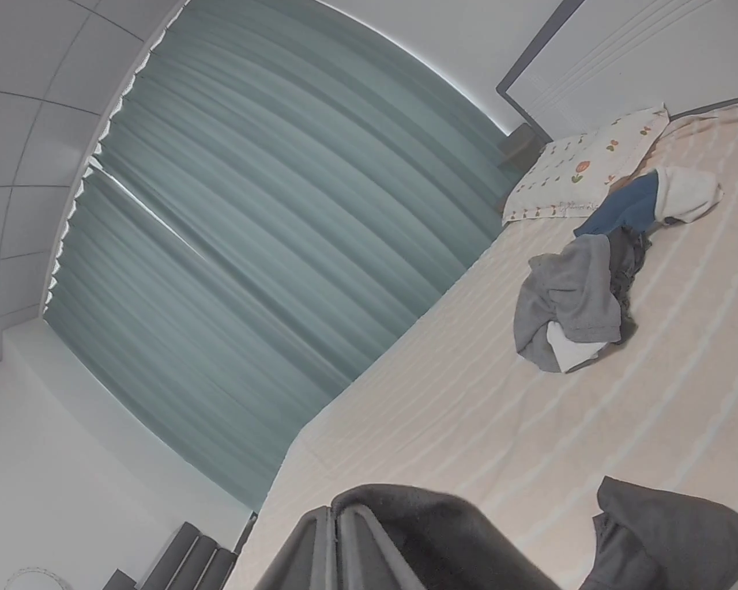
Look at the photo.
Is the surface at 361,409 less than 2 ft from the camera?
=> no
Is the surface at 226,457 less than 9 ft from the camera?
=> yes
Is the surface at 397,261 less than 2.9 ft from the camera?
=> no
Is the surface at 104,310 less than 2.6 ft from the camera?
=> no
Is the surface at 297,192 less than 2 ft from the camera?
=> no
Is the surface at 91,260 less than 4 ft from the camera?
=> no
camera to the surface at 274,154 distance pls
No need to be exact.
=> 5 ft
